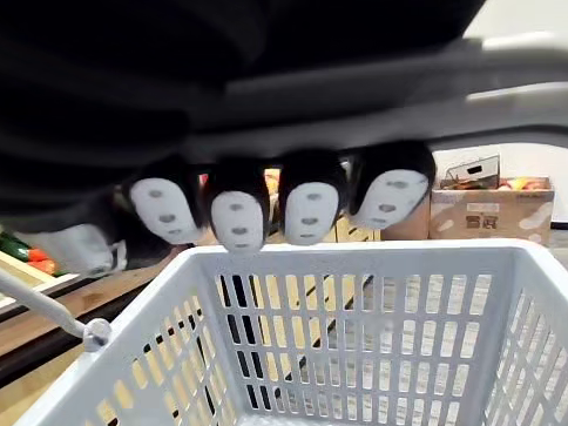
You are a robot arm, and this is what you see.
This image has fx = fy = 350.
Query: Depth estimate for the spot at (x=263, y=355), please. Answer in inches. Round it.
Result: 13 inches
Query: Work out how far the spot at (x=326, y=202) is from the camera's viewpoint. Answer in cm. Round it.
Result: 8 centimeters
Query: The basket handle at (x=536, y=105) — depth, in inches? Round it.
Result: 3 inches
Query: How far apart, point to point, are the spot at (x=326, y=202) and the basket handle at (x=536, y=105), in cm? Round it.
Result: 4 centimeters
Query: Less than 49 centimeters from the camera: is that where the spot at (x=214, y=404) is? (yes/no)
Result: Yes
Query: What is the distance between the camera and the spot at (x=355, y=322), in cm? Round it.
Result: 30 centimeters
